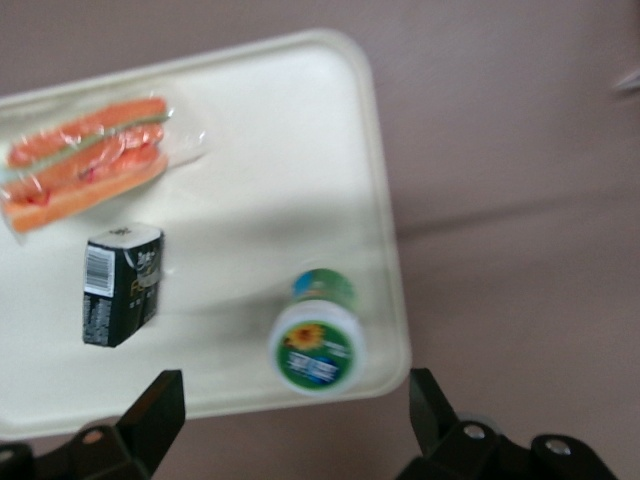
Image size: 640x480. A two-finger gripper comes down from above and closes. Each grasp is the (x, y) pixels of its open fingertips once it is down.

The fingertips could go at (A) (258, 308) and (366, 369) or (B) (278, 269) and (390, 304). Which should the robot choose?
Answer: A

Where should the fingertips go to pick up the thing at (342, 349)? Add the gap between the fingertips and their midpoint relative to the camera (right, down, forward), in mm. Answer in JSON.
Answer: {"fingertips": [[260, 322], [380, 339]], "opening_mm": 78, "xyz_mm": [-3, 58, 247]}

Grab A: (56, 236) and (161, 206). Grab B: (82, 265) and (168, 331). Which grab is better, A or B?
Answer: B

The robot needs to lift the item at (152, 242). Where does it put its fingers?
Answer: [[79, 286], [181, 258]]

